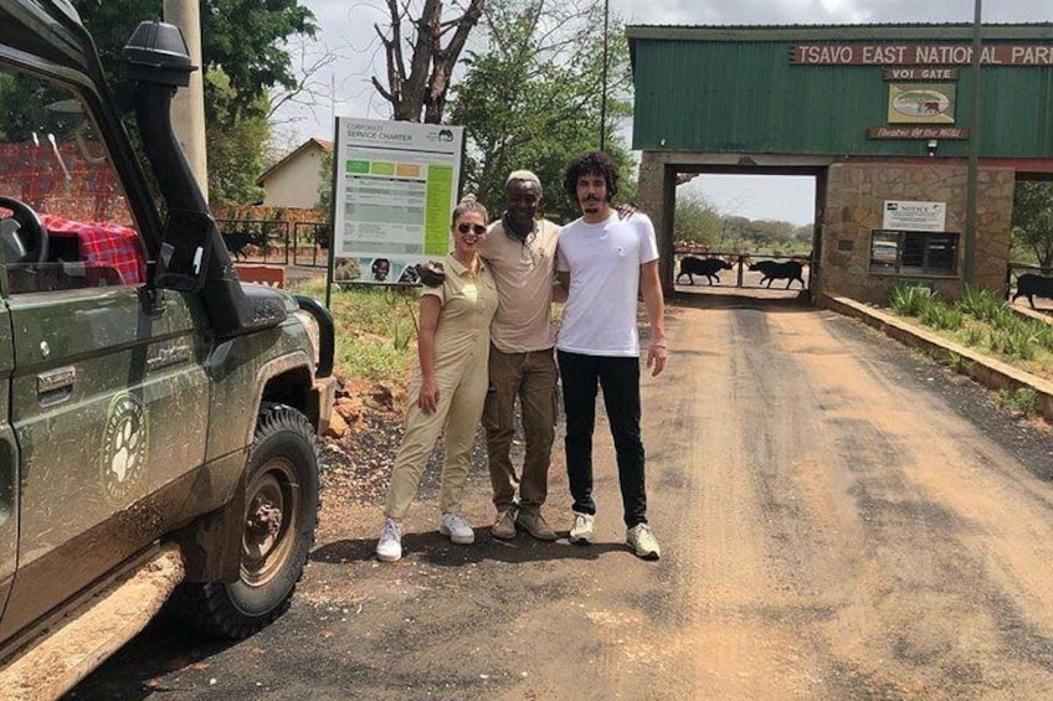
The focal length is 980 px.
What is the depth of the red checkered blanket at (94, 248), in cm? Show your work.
Opposite edges: (40, 214), (145, 269)
True span: about 35.9 cm
Span in pixels = sqrt((145 - 40)^2 + (269 - 214)^2) = 119 px
Depth = focal length * true span / span in pixels = 980 * 35.9 / 119 = 295.6 cm
